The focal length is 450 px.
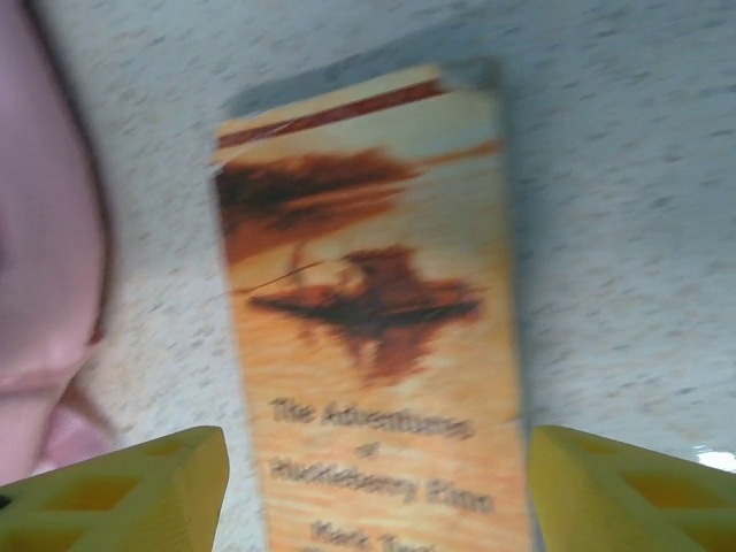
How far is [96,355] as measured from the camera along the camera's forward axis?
228 millimetres

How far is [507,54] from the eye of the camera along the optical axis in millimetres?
140

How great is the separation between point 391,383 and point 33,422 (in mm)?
168

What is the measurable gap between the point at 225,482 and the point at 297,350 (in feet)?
0.226

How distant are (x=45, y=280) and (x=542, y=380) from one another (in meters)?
0.198

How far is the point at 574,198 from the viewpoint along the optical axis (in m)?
0.140

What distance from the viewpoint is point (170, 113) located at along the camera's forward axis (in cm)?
18.8

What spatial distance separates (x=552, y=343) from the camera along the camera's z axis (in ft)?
0.490

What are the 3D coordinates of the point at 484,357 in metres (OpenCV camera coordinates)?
(0.033, 0.022, 0.130)

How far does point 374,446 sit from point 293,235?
0.077 meters

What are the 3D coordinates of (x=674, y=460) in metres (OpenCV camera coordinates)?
(0.049, 0.029, 0.072)

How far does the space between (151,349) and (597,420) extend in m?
0.191

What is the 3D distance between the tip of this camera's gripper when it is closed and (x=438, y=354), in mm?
50

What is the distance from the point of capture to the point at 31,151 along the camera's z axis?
17.9cm

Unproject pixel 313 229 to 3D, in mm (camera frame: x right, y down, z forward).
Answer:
(-19, -17, 149)

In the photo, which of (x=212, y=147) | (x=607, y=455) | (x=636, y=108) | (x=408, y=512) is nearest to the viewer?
(x=607, y=455)

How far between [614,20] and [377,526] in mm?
178

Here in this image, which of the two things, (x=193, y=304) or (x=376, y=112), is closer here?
(x=376, y=112)

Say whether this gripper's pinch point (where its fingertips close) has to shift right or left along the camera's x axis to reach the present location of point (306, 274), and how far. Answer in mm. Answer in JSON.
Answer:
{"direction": "left", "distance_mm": 23}

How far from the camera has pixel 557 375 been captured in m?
0.150

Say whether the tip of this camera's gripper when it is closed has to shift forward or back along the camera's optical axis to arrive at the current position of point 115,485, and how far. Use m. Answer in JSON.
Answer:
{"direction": "back", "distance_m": 0.022}

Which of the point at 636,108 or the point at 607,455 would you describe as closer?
the point at 607,455

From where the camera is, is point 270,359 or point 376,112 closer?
point 376,112

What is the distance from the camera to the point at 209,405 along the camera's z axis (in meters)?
0.206

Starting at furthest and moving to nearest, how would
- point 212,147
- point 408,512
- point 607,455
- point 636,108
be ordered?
1. point 212,147
2. point 408,512
3. point 636,108
4. point 607,455

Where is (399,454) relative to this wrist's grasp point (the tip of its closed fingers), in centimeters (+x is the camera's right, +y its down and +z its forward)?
(0.9, 2.3, 5.7)

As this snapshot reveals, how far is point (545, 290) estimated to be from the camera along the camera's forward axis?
148mm
